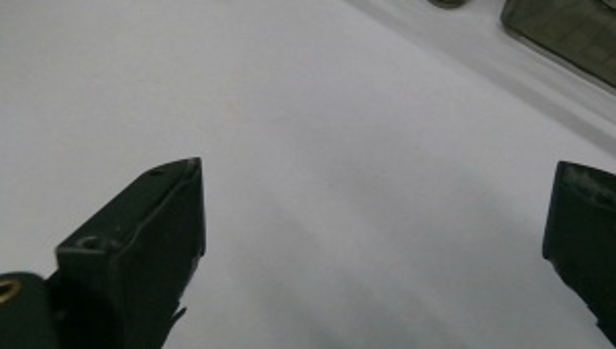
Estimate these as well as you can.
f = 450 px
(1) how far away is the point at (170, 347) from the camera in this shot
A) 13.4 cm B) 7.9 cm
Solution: A
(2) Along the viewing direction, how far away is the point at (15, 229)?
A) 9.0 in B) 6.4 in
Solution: B
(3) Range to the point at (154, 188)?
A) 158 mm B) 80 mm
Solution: B
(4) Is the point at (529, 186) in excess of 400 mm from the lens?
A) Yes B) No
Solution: B
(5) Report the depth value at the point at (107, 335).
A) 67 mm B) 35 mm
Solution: A
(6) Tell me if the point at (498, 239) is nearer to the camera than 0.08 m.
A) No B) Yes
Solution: A
